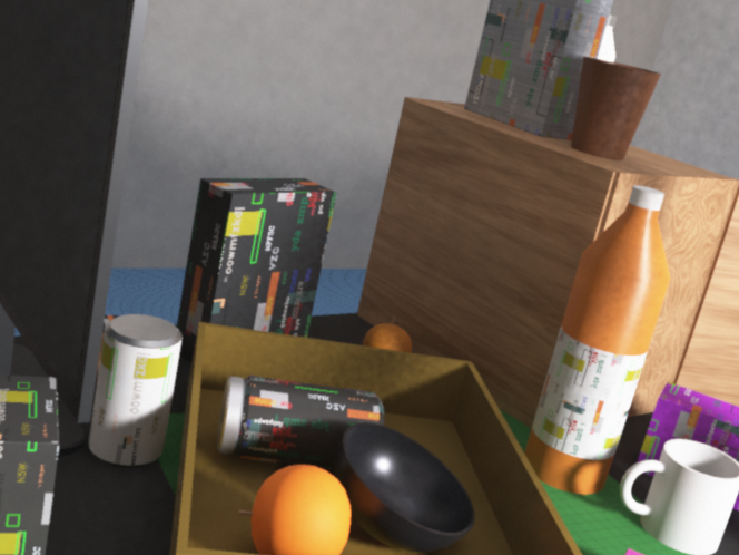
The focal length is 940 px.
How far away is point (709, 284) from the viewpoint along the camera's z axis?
1.18m

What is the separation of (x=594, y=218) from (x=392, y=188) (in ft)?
1.09

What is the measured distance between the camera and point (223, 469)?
0.86 metres

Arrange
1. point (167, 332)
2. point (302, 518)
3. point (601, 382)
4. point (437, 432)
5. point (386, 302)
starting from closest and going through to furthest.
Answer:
point (302, 518), point (167, 332), point (601, 382), point (437, 432), point (386, 302)

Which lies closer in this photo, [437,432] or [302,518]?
[302,518]

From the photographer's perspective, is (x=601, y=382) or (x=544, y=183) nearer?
(x=601, y=382)

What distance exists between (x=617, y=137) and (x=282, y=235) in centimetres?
39.5

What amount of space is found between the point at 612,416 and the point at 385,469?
24.6 cm

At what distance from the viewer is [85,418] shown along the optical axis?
60.9cm

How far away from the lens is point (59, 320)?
0.64m

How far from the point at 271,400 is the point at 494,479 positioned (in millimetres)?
227

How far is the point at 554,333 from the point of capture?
1.06m

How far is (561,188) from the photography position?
3.430 feet

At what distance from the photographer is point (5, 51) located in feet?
2.44

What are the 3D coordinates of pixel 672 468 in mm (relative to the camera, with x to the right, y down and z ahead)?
(286, 180, 895)

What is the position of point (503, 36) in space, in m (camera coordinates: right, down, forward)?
(0.170, -0.306, 1.194)

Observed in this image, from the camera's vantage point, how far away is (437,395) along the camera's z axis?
1042 mm
